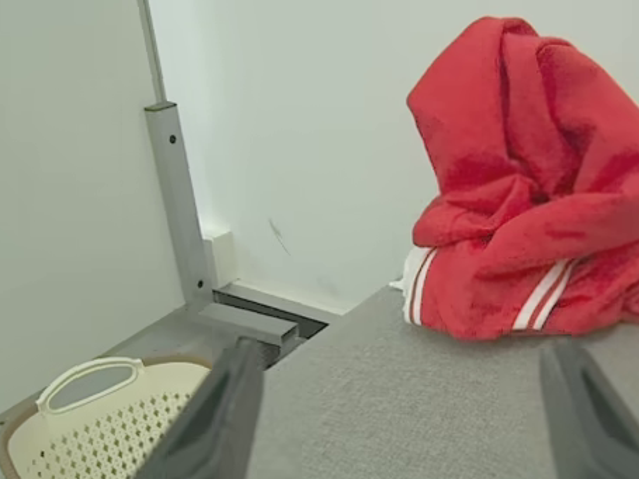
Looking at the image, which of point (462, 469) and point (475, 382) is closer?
point (462, 469)

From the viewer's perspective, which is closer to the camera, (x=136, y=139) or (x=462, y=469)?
(x=462, y=469)

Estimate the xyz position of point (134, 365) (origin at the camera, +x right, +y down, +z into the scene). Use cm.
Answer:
(-21.0, 14.5, 78.1)

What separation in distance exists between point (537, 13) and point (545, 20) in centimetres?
1.2

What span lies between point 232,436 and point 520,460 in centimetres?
23.5

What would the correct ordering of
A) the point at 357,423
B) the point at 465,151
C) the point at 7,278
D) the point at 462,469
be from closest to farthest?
1. the point at 462,469
2. the point at 357,423
3. the point at 465,151
4. the point at 7,278

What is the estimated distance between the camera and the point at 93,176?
88.8 cm

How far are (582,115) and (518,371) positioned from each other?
0.144 meters

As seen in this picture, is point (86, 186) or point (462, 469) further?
point (86, 186)

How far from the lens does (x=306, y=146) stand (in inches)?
37.15

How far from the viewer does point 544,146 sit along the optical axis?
39.0 centimetres

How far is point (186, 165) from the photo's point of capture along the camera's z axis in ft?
3.228

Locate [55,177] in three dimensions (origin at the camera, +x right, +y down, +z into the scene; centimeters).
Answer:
(-30.7, -6.9, 84.5)

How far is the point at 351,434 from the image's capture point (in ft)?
1.071

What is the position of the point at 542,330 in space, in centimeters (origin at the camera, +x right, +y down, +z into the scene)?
(12.2, 4.9, 36.0)

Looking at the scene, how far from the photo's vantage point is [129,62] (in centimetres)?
91.6

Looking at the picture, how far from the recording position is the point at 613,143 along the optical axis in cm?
35.2

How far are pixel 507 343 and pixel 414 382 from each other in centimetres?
6.0

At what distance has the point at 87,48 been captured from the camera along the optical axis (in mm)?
866

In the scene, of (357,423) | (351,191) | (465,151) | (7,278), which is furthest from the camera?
(351,191)

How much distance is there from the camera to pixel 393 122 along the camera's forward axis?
0.855 metres

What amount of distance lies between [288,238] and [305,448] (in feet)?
2.291

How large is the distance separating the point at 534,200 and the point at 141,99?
656 millimetres
